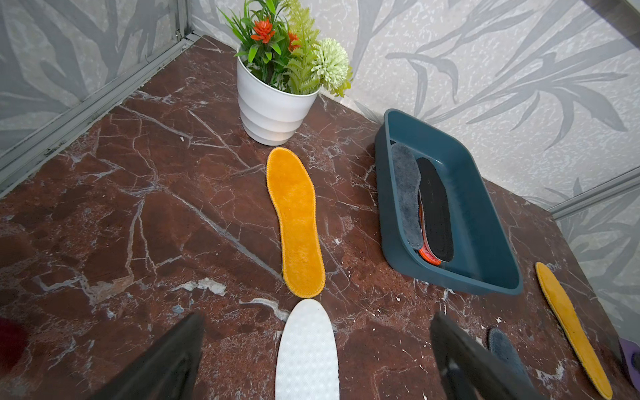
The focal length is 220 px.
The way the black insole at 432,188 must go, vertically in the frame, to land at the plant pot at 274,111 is up.
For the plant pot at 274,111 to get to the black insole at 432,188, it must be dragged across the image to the right.
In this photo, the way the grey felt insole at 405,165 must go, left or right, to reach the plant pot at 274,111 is left.
